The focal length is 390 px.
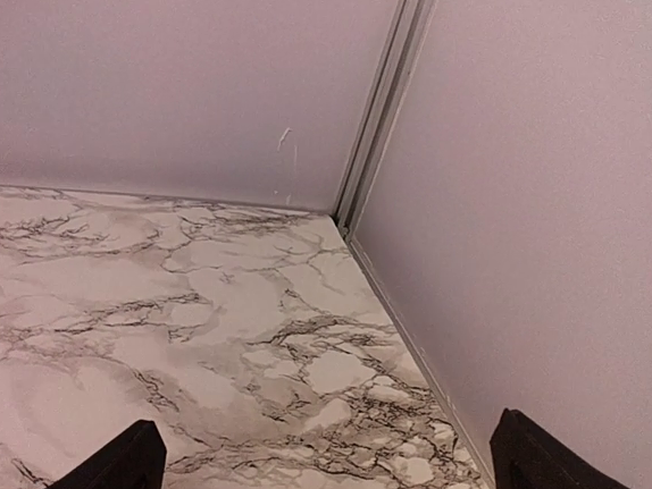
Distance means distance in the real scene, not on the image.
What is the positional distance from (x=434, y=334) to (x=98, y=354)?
313mm

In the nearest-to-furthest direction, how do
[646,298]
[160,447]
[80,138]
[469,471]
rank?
[160,447] < [646,298] < [469,471] < [80,138]

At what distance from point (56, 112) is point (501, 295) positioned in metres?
0.515

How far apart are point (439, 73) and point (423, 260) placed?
0.707 feet

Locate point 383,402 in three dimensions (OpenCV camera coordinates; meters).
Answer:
(0.043, 0.118, 0.275)

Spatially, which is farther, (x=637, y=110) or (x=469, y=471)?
(x=469, y=471)

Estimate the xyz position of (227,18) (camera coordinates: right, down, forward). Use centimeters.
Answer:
(-11.1, -25.6, 38.4)

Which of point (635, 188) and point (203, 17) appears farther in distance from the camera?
point (203, 17)

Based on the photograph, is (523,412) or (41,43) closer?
(523,412)

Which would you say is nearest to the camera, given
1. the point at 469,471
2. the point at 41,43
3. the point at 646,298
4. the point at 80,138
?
the point at 646,298

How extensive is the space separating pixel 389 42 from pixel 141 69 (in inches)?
12.00

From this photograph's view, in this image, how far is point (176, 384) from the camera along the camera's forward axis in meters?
0.238

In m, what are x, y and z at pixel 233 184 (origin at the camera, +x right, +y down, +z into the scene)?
(-0.121, -0.079, 0.500)

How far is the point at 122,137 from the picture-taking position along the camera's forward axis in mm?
418

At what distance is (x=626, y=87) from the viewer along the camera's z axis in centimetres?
20.2

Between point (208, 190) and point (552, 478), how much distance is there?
48.7cm

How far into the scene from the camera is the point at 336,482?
208mm

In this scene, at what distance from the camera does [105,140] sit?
1.349 ft

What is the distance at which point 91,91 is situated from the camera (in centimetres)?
37.5

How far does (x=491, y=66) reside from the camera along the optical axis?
0.331m

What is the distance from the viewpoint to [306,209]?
0.552 metres

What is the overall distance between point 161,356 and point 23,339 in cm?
10.7

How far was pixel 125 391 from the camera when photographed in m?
0.218
